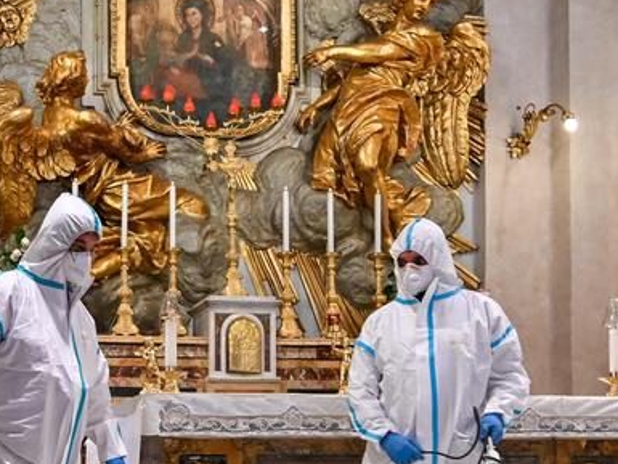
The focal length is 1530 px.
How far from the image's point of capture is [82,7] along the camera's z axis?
36.9ft

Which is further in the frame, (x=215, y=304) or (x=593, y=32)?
(x=593, y=32)

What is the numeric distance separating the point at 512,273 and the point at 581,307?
564 mm

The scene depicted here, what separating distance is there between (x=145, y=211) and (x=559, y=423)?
3767mm

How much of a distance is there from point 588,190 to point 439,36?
63.5 inches

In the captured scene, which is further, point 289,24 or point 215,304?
point 289,24

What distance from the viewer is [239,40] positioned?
1148cm

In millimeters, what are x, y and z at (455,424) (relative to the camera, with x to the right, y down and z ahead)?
(641, 846, 6775)

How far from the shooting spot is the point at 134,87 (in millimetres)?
11199

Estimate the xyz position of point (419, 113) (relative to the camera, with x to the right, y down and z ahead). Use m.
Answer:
(0.82, -0.88, 11.41)

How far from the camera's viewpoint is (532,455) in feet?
27.1

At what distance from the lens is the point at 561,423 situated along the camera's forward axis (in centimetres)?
813

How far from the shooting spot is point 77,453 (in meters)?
5.74

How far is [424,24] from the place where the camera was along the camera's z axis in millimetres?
11594

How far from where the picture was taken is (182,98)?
11.3 m

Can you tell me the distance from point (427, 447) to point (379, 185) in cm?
466

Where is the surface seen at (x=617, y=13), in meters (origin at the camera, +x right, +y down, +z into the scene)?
(2.34, -1.66, 11.74)

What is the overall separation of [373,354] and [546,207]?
16.4 ft

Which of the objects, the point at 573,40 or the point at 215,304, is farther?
the point at 573,40

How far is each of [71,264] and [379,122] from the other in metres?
5.58

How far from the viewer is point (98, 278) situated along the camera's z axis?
417 inches
